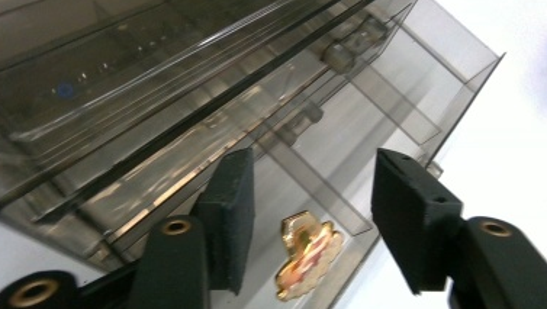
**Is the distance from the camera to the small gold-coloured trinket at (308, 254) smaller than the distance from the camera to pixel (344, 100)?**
yes

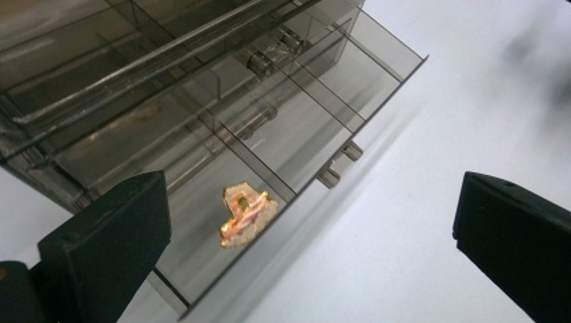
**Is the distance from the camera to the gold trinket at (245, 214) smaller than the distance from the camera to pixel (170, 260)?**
yes

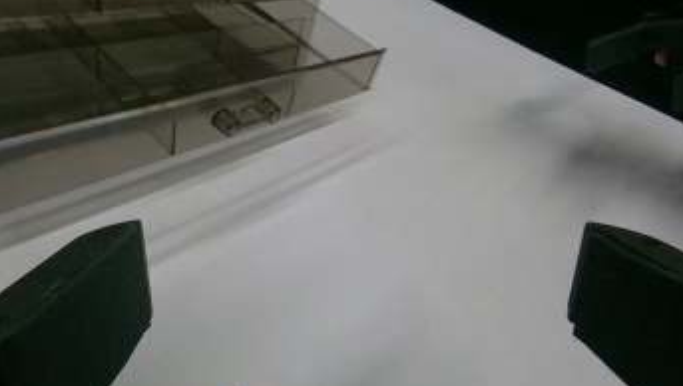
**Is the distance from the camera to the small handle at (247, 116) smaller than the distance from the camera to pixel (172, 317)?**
no

